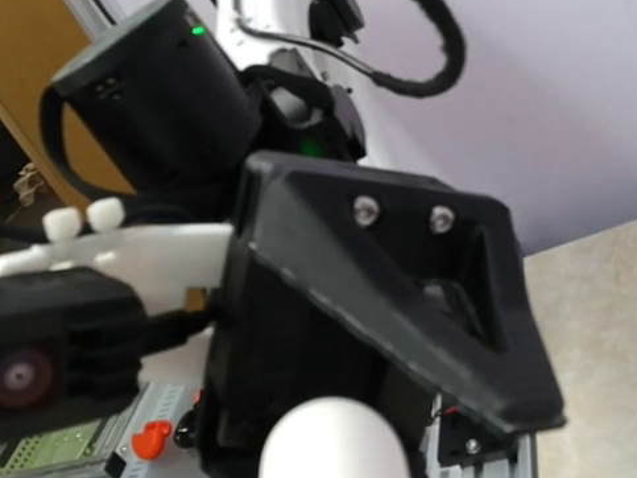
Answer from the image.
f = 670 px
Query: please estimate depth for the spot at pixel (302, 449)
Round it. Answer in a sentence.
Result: Relative to the camera, the spot at pixel (302, 449) sits at a depth of 0.10m.
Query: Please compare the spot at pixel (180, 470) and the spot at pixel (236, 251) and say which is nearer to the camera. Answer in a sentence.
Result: Measured from the camera, the closer of the spot at pixel (180, 470) and the spot at pixel (236, 251) is the spot at pixel (236, 251).
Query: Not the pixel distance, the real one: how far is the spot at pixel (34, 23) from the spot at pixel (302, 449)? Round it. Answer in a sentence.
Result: The distance separating the spot at pixel (34, 23) and the spot at pixel (302, 449) is roughly 1.34m.
